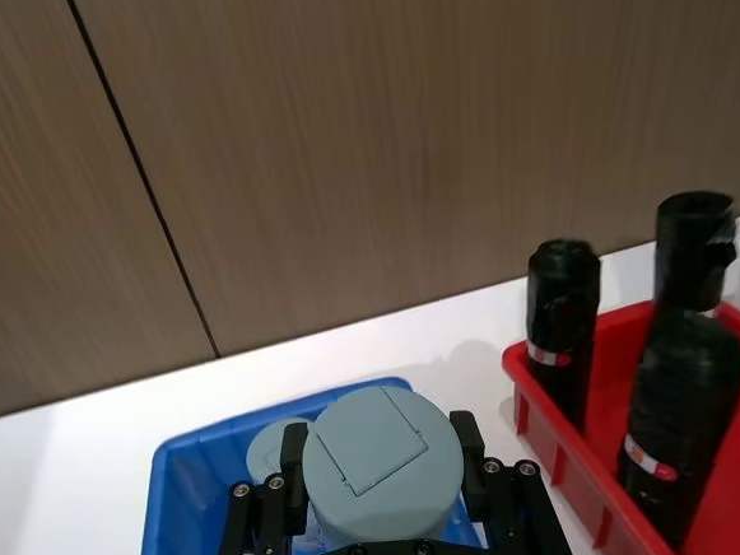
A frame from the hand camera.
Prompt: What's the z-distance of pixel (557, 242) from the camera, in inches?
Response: 11.8

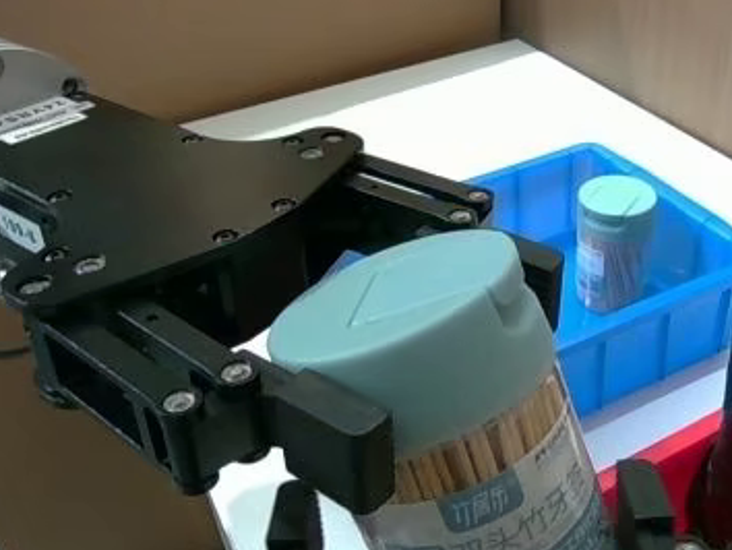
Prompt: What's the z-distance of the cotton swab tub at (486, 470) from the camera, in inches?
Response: 5.4

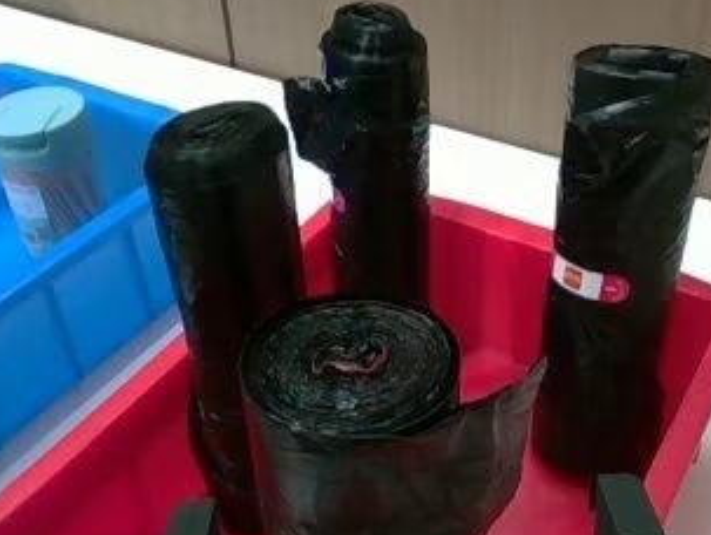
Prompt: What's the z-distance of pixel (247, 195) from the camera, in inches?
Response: 10.3

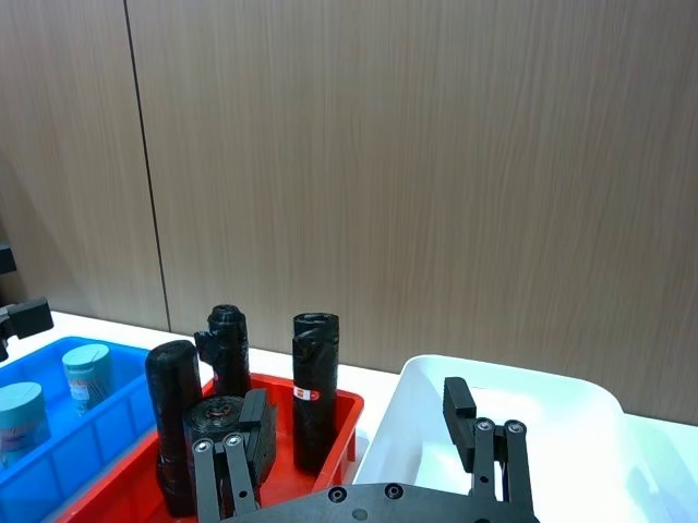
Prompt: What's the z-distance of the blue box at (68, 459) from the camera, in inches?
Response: 15.9

